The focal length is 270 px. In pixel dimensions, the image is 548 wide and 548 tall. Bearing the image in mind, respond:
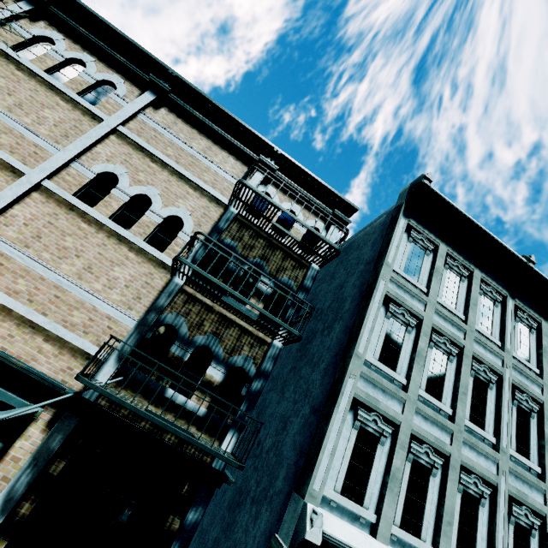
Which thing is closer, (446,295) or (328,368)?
(328,368)

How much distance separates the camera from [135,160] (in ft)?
24.8

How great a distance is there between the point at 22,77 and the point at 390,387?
12.4 metres

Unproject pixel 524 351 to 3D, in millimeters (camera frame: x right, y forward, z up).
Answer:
(8591, 9398, -2658)

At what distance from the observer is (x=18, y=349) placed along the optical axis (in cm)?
533

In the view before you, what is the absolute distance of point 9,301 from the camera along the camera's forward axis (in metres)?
5.46

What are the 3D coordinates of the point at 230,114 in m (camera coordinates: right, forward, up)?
(-1.40, 8.84, 5.15)

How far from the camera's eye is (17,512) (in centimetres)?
462

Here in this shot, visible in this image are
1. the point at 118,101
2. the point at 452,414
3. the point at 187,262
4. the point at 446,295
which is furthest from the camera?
the point at 446,295

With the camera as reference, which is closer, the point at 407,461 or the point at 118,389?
the point at 118,389

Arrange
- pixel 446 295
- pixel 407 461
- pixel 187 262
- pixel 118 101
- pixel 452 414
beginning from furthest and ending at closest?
pixel 446 295 > pixel 118 101 > pixel 452 414 > pixel 407 461 > pixel 187 262

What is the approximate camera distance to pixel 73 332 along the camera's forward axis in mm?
5738

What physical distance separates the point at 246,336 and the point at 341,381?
2543mm

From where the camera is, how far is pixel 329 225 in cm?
932

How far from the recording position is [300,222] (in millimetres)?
7129

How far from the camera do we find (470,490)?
6812 millimetres

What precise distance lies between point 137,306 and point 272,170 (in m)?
5.78

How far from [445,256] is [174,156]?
374 inches

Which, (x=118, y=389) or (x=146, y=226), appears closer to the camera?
(x=118, y=389)

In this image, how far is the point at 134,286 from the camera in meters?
6.46

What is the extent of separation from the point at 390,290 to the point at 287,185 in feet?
13.6

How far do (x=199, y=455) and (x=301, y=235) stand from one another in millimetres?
6399

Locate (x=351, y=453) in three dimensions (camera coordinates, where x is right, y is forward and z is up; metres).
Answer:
(1.72, 6.09, -3.98)
